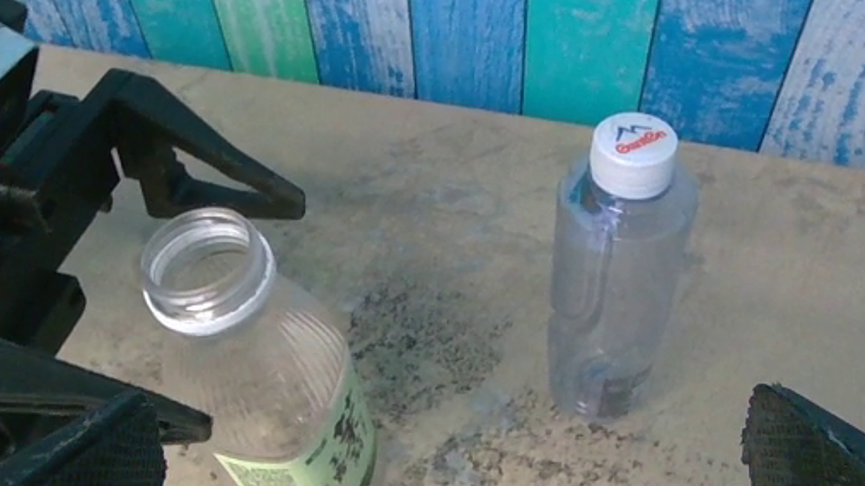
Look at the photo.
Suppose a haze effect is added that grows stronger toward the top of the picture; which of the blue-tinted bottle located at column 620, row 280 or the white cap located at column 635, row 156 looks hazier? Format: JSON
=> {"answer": "the white cap"}
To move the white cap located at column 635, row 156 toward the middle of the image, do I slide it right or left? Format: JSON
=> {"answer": "left"}
